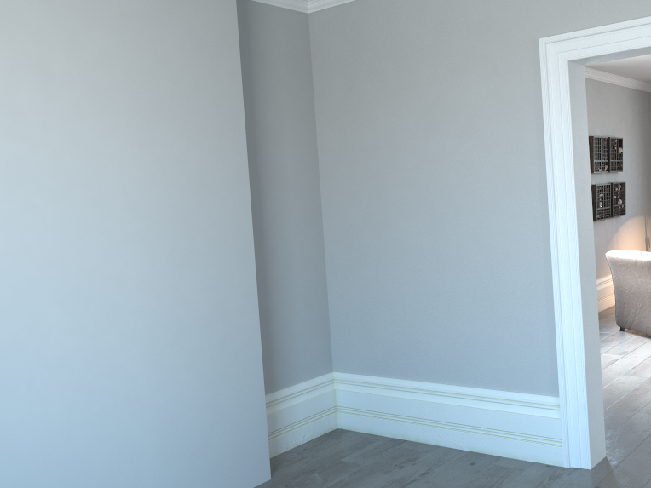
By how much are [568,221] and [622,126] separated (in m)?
6.31

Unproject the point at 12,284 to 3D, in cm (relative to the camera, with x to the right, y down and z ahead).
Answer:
(-122, 16, 294)

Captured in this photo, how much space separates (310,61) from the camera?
478cm

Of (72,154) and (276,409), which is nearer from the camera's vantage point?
(72,154)

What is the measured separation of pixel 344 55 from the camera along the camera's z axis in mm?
4622

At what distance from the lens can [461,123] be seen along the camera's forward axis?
13.6 ft

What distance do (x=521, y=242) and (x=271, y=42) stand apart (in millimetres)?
1883

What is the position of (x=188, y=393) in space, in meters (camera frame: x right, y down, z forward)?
(-0.65, 0.71, 3.61)

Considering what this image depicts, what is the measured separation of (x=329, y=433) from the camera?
15.6 ft

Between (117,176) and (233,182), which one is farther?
(233,182)

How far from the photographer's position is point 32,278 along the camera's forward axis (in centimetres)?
301

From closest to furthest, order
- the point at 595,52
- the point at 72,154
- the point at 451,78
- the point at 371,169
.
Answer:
the point at 72,154
the point at 595,52
the point at 451,78
the point at 371,169

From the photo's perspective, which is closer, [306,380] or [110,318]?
[110,318]

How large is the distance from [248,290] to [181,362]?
550mm

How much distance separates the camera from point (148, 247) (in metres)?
3.44

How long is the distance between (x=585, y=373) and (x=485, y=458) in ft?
2.43

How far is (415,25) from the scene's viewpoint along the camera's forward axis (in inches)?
169

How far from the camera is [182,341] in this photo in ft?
11.8

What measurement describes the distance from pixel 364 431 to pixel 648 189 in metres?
7.11

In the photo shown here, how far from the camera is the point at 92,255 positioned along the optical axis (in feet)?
10.6

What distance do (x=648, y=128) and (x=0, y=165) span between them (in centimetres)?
940

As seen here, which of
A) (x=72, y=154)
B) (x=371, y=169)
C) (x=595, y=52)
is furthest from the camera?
(x=371, y=169)

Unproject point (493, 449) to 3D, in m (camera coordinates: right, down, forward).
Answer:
(0.92, 1.13, 4.16)
